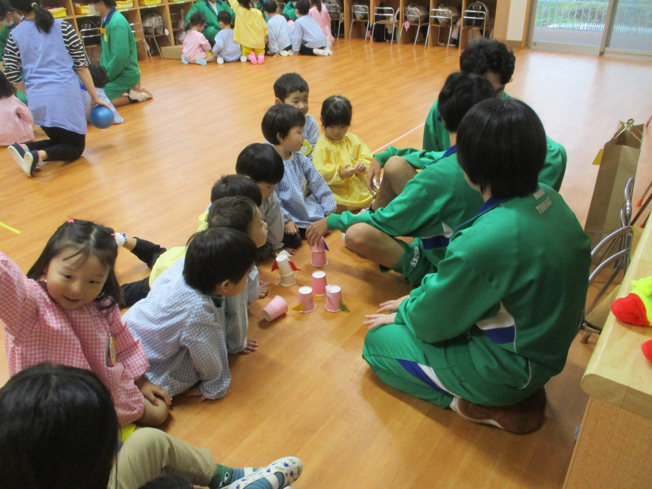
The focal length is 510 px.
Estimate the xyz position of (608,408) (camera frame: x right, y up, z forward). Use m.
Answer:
(0.50, -0.29, 0.90)

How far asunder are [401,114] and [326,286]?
2.73 metres

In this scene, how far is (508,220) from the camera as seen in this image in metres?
1.27

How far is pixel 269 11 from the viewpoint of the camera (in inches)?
295

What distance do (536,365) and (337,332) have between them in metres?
0.81

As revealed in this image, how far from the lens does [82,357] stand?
1.34 meters

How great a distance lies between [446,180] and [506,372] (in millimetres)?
708

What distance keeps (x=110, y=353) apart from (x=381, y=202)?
1440mm

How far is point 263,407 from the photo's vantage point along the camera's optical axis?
5.53ft

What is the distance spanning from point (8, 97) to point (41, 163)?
681mm

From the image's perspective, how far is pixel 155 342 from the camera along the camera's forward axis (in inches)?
65.0

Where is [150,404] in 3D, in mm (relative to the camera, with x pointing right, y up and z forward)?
(-549, -500, 1590)

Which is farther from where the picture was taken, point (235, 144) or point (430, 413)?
point (235, 144)

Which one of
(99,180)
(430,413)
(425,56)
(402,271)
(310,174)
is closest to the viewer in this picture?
(430,413)

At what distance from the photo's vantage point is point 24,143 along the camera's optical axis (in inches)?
155

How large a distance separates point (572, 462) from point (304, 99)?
246 cm

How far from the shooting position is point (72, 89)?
3.85 meters

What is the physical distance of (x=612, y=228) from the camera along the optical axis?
226 centimetres

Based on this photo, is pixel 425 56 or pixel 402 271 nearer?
pixel 402 271

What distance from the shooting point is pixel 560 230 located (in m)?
1.30

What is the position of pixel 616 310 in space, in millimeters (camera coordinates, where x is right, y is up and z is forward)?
(590, -134, 1029)

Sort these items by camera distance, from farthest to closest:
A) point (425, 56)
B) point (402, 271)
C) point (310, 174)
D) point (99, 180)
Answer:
point (425, 56), point (99, 180), point (310, 174), point (402, 271)
